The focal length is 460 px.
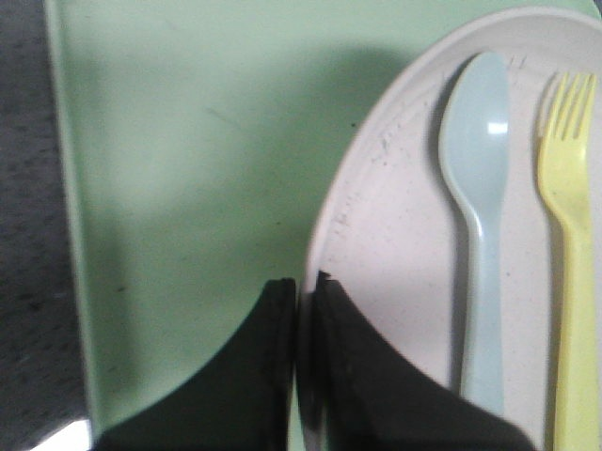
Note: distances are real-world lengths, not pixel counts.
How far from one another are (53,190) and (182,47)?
0.080 metres

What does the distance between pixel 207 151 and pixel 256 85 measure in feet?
0.135

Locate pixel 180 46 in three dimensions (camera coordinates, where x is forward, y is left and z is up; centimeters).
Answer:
(19.9, 5.2, 6.8)

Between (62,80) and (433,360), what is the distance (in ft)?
0.553

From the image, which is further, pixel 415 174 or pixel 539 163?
pixel 539 163

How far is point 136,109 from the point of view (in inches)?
7.31

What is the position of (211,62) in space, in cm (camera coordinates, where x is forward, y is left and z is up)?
(20.5, 4.0, 6.3)

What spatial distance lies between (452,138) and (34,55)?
15.8cm

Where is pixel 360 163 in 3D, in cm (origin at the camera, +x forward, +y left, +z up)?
(15.2, -1.9, 1.3)

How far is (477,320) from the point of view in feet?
0.582

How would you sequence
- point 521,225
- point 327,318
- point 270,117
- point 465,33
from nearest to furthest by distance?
point 327,318 < point 465,33 < point 521,225 < point 270,117

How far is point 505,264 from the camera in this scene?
0.618ft

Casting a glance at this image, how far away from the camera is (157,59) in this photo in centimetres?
19.3

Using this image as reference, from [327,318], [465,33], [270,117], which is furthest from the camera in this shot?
[270,117]

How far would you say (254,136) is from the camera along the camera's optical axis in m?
0.209

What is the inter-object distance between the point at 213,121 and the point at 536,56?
0.134 metres

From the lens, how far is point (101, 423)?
16.0cm

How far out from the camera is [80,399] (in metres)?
0.161

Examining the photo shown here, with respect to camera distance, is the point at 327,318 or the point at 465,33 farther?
the point at 465,33

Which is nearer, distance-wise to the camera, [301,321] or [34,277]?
[301,321]

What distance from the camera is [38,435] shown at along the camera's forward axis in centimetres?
15.3

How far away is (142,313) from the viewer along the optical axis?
17.4 cm
